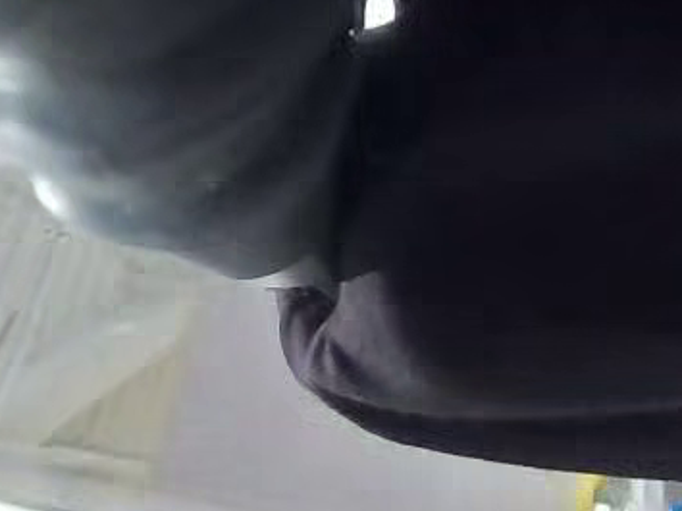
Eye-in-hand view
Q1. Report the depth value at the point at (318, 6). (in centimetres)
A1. The camera is 8.8cm from the point at (318, 6).

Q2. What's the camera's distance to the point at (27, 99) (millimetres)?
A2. Looks like 126mm.

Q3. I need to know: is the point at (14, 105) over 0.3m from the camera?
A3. no

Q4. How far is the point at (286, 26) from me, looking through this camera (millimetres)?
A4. I'd say 91mm.

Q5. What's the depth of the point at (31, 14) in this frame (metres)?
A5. It's about 0.113m away.

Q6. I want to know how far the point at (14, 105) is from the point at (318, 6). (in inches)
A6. 3.0in or so.

